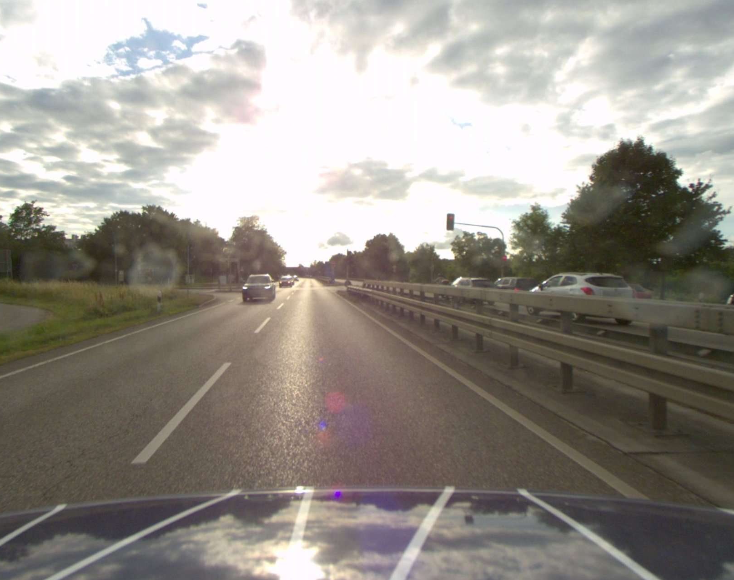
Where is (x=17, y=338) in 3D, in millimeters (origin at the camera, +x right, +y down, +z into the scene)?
(-10874, 1534, 11440)

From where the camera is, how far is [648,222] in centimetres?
3129

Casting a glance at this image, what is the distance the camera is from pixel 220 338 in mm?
10613

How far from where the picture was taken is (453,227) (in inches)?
1366

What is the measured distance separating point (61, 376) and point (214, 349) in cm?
317

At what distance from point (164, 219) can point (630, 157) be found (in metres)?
60.2

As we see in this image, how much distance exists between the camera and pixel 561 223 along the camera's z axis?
3387 cm

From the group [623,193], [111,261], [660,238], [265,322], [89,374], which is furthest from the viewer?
[111,261]

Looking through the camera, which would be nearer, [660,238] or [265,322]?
[265,322]

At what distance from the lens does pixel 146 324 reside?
13843 millimetres

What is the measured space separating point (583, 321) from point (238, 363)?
563 cm

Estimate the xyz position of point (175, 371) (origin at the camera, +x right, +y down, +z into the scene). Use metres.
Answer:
(-3.45, 1.46, 6.99)

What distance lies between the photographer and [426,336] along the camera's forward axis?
1084 centimetres

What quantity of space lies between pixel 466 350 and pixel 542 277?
106 ft

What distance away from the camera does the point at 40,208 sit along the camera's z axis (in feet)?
198

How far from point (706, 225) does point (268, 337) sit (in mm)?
35264

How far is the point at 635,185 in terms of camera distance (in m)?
33.2

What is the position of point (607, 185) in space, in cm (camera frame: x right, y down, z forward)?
(1834, -818, 3529)

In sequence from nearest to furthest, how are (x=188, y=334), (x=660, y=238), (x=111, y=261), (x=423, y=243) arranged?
(x=188, y=334) → (x=660, y=238) → (x=111, y=261) → (x=423, y=243)

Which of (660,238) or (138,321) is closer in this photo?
(138,321)

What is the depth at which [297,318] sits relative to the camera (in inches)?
613

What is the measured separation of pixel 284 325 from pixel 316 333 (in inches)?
84.9

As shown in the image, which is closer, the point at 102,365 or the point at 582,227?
the point at 102,365
